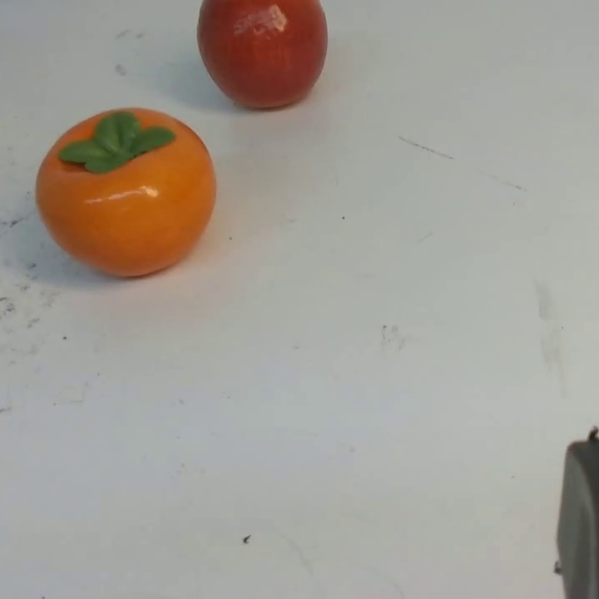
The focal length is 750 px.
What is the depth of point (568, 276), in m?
0.334
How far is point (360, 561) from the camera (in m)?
0.246
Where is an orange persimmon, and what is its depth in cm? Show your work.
Pixel: (125, 190)
Edges: (50, 148), (204, 230)
Span in pixels = √((204 − 50)² + (230 − 148)²) = 174 px
Real span ≈ 8.1 cm
Distance from the camera = focal length × real span / span in pixels = 750 × 8.1 / 174 = 34.9 cm
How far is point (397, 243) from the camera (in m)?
0.367
